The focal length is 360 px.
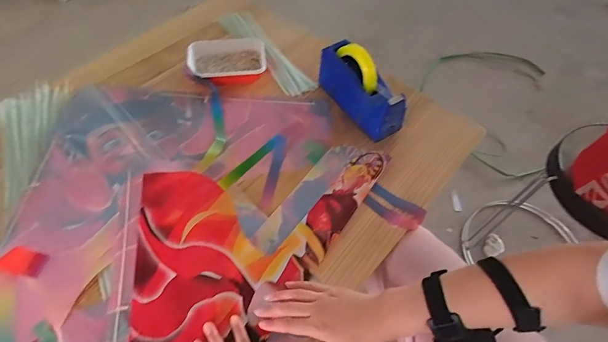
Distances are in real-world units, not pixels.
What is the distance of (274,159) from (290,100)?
17.1cm

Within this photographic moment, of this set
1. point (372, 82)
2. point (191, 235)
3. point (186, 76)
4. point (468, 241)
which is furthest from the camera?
point (468, 241)

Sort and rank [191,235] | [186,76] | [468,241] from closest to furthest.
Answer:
[191,235], [186,76], [468,241]

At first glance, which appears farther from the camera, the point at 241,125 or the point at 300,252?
the point at 241,125

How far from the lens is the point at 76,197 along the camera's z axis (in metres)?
0.615

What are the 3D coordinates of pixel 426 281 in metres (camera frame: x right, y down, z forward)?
(0.154, 0.139, 0.453)

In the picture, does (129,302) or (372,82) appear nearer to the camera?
(129,302)

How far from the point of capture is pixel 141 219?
59.1cm

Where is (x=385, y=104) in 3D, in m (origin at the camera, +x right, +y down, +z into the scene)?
(0.146, -0.119, 0.644)

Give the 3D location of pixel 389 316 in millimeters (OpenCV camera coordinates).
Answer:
(104, 176, 435)

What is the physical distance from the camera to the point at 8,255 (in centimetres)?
54.8

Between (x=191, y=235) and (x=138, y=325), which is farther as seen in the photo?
(x=191, y=235)

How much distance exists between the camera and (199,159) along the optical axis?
0.681 meters

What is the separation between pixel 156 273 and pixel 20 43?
6.551ft

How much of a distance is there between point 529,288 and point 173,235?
19.24 inches

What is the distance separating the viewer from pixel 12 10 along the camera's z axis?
1.800 metres

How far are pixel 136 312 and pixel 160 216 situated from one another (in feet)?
0.490

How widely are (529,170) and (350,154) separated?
0.819 metres

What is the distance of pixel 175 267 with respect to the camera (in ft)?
1.821

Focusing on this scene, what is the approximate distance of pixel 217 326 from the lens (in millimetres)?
517

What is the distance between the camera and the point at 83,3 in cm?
193.9

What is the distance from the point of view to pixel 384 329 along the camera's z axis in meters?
0.432

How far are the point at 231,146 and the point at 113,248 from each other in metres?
0.263
